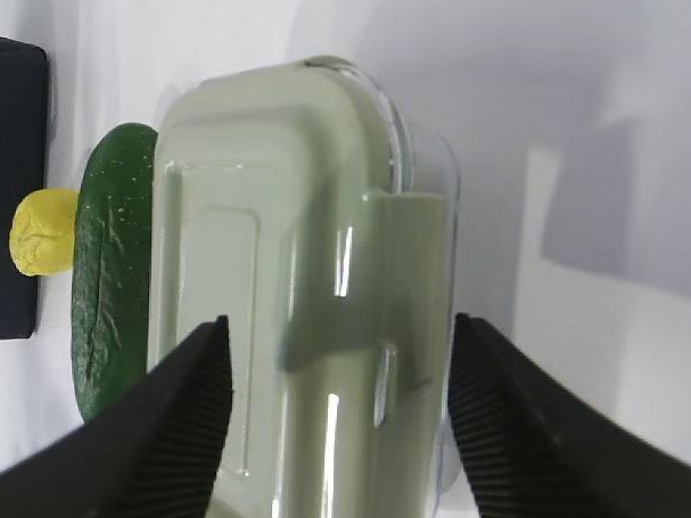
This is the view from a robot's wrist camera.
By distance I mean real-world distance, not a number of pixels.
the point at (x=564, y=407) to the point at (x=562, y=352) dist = 6.5 centimeters
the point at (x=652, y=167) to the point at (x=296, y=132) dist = 8.0 centimeters
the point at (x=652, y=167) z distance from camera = 12.7 centimeters
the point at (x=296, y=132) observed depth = 11.8 centimeters
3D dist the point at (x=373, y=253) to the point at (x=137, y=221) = 18.7 centimeters
